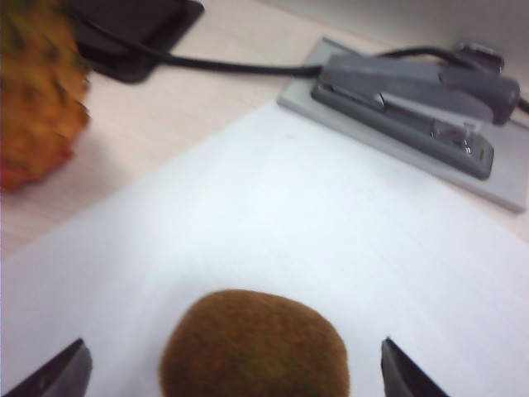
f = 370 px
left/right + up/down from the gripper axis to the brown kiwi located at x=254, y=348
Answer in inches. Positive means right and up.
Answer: [0.2, -1.0]
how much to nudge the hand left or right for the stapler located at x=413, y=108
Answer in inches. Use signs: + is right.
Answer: 4.0
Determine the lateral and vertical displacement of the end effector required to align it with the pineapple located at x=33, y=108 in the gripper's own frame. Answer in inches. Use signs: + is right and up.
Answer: [-3.6, 1.2]
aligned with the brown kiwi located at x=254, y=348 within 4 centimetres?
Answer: Yes.
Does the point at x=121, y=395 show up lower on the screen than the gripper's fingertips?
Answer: Yes.
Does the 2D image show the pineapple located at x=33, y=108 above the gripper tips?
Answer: Yes.
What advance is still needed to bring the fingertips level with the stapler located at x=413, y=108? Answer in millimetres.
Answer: 187
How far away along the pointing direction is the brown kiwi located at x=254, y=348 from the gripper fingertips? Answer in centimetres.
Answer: 1.8
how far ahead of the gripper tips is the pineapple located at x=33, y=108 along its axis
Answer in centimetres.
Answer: 9.1
